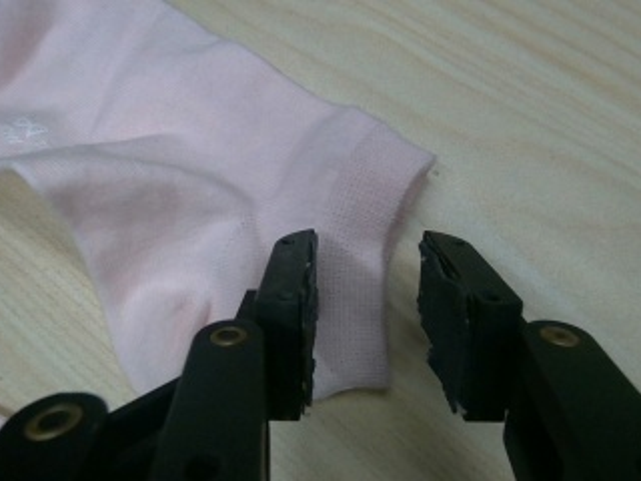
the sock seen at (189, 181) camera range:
10.1cm
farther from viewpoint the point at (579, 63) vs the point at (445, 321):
the point at (579, 63)
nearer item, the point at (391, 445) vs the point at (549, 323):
the point at (549, 323)
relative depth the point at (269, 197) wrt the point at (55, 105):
-3.3cm
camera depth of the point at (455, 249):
8.7cm
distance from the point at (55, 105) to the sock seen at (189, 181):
7.0cm
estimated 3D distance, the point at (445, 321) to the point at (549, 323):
1.8cm
